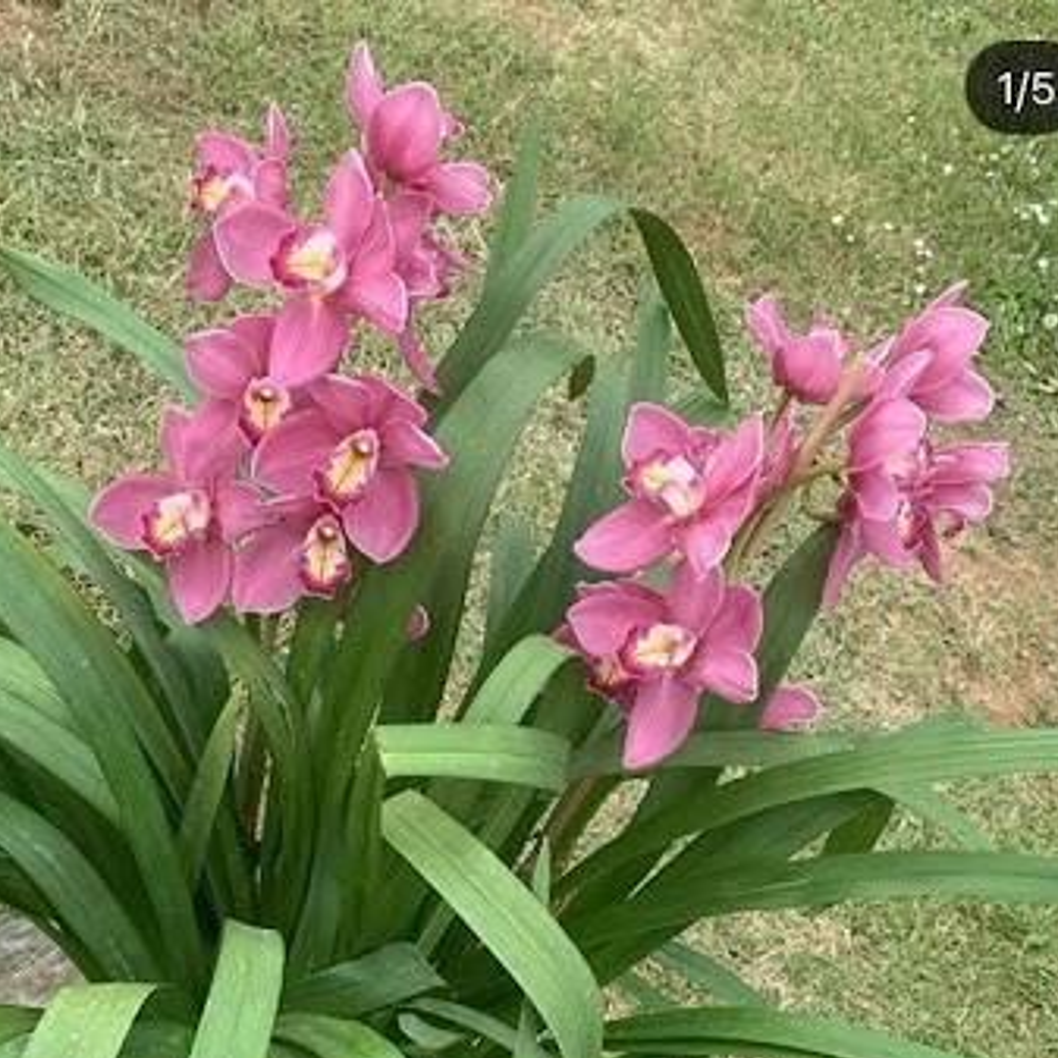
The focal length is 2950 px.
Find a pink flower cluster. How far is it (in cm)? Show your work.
Position in the image: (280, 365)
Edge pixels: (205, 616), (368, 51)
Size in pixels = sqrt((368 - 205)^2 + (616 - 51)^2) = 588 px
True size ≈ 23.2 cm
Depth = focal length * true size / size in pixels = 2950 * 23.2 / 588 = 116.4 cm
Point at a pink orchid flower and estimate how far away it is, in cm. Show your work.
Position in the image: (318, 271)
Edge pixels: (315, 378), (350, 152)
Size in pixels = sqrt((350 - 315)^2 + (378 - 152)^2) = 229 px
True size ≈ 8.8 cm
Depth = focal length * true size / size in pixels = 2950 * 8.8 / 229 = 113.4 cm
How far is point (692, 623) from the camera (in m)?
1.144
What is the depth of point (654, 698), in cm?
116.8
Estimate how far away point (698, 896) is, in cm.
130.6
